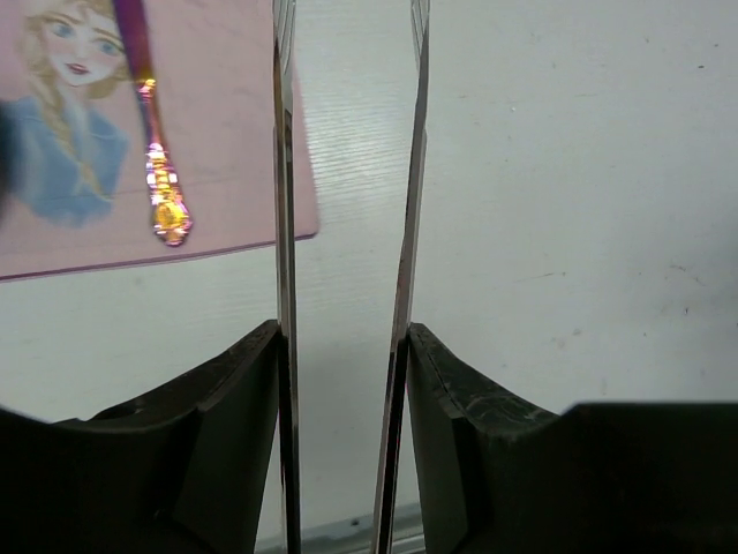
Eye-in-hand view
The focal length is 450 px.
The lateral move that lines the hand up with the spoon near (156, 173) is 13.4 cm to the left.
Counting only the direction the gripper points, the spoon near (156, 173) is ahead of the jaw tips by 16.6 cm.
